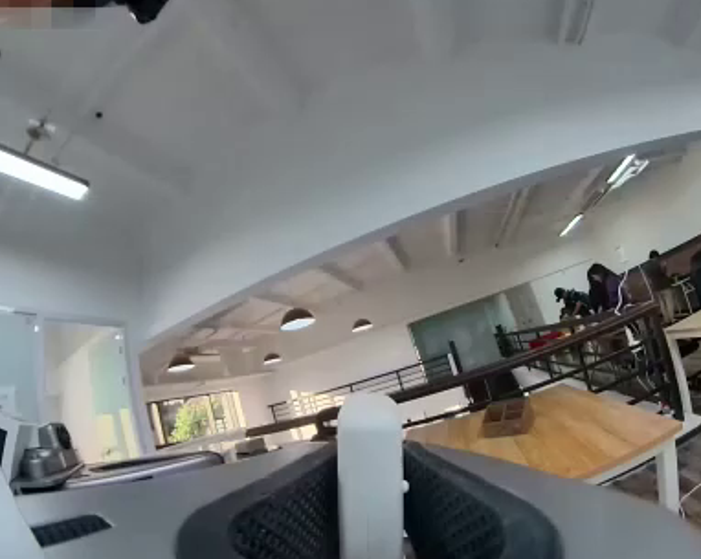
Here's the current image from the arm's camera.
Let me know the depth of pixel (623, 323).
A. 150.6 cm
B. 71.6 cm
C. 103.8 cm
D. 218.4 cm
A
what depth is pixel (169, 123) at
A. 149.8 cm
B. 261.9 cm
B
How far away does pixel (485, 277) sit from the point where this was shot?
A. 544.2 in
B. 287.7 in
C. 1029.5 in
B
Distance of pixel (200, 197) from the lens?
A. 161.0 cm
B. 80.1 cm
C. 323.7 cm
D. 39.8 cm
C
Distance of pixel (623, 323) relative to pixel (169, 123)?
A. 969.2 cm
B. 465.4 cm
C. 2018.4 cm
B
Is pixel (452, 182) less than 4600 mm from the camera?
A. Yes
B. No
A
